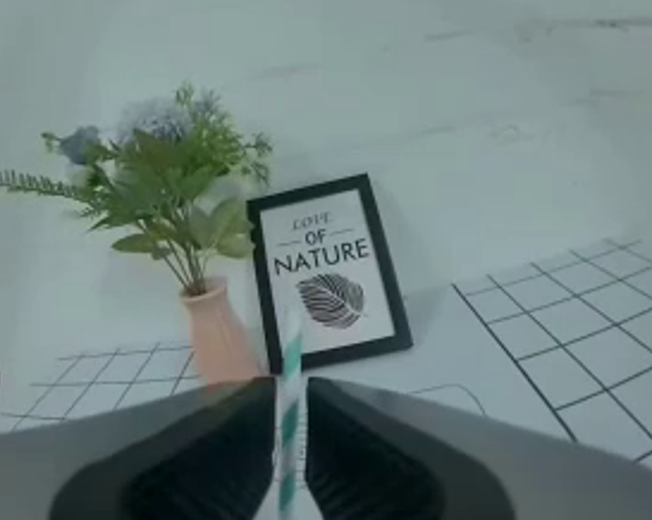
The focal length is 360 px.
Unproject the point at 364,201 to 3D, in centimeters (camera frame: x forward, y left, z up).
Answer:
(42.7, -4.6, 6.9)

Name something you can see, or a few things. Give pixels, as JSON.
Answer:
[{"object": "green-and-white striped straw", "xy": [287, 483]}]

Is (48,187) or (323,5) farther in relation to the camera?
(323,5)

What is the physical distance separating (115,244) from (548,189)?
546 millimetres

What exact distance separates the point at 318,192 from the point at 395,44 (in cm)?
20.8

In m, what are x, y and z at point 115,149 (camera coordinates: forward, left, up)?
(0.260, 0.175, 0.089)

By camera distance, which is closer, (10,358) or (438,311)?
(438,311)

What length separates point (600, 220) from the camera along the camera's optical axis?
0.485 metres

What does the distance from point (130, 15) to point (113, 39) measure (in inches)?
1.53

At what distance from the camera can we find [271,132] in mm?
420

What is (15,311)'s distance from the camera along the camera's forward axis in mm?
491

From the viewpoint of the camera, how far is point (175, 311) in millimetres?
497

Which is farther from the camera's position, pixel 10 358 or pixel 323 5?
pixel 10 358

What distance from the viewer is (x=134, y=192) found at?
0.293 meters

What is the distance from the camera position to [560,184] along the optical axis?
46.2 cm

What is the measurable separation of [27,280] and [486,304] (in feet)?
2.216

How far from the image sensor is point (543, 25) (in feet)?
1.268

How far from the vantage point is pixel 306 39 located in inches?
15.10
